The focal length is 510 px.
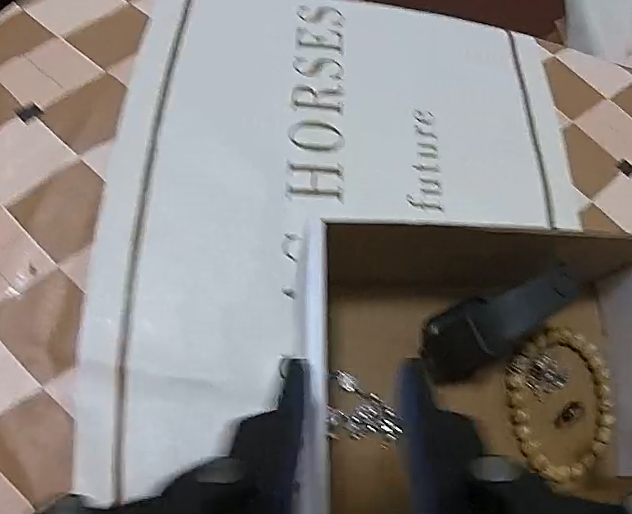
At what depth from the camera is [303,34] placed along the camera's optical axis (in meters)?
0.295

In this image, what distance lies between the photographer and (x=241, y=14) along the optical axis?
295 mm

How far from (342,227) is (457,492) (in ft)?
0.378

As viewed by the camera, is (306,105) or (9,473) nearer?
(9,473)

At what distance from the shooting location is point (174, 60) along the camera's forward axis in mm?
277

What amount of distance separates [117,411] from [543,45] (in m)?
0.362

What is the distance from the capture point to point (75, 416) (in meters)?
0.206

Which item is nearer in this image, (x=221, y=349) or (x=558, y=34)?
(x=221, y=349)

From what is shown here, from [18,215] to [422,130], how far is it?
0.230 metres

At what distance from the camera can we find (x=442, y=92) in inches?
11.56

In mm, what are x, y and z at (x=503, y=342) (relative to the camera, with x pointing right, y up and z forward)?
(76, -35, 194)

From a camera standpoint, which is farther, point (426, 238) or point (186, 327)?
point (186, 327)

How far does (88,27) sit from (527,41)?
30.5 centimetres

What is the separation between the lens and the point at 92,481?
0.648 feet

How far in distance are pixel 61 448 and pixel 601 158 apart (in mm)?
357

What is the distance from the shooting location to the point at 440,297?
246 mm

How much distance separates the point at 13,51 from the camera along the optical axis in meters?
0.266

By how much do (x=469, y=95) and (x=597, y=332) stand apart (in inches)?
6.44

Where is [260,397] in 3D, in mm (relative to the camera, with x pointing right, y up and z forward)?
(-25, -63, 222)

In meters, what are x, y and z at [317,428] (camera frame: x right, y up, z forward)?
(0.000, -0.053, 0.151)

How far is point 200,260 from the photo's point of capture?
239mm

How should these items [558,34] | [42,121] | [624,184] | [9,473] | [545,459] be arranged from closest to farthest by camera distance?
1. [9,473]
2. [545,459]
3. [42,121]
4. [624,184]
5. [558,34]

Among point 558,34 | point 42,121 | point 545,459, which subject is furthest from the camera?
point 558,34
